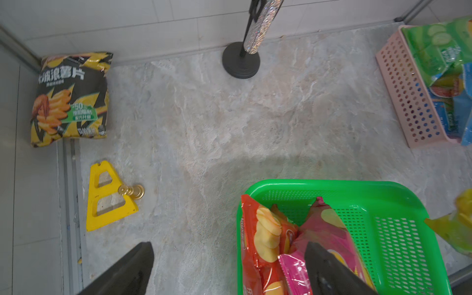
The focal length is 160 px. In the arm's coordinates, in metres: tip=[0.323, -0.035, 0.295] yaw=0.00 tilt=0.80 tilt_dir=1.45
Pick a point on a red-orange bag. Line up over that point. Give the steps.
Red-orange bag: at (268, 231)
Spot straight below the gripper: (214, 222)
Error right in the picture ≈ 0.063 m
Error up in the picture ≈ -0.004 m
Picture right, in the arm's axes = (cos(yaw), sin(yaw)) = (cos(0.00), sin(0.00)) = (1.000, 0.000)
Picture up, in the arm's axes = (-sin(yaw), cos(yaw)) = (0.000, 1.000)
Move = error right * picture right + error up * picture up = 0.063 * (1.000, 0.000) + (-0.004) * (0.000, 1.000) = (0.063, -0.004) m
Goal = tip + move = (0.323, -0.035) + (0.063, -0.004) = (0.386, -0.039) m
Distance to move = sqrt(0.063^2 + (-0.004)^2) = 0.063 m
Already lined up (within 0.02 m)? 0.063 >= 0.02, so no
